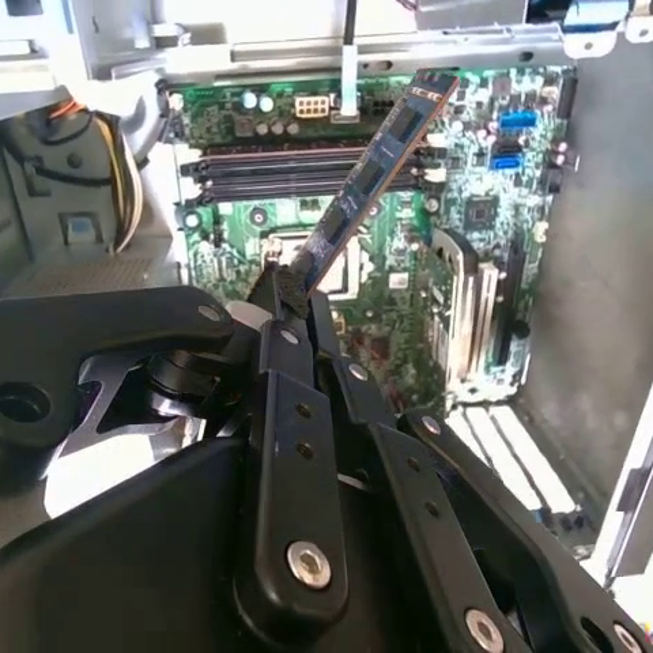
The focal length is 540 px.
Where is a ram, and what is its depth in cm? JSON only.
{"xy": [372, 174], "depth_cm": 15.1}
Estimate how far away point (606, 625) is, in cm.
7.6
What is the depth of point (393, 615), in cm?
6.9
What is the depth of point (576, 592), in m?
0.08
